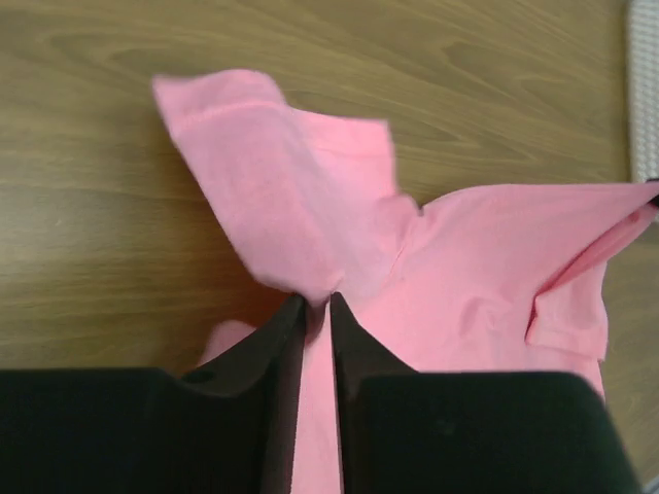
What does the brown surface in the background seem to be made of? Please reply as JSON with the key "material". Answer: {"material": "wood or a wood-look finish"}
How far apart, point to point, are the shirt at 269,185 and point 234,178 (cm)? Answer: 1.5cm.
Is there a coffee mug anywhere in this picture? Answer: No, there isn't one.
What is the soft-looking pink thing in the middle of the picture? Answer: It is a crumpled piece of pink fabric, possibly a garment.
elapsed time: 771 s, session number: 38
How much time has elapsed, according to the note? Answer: 771 seconds
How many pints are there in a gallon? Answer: There are 8 pints in a gallon.
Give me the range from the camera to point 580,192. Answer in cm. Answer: 31.3cm.
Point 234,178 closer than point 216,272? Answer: Yes.
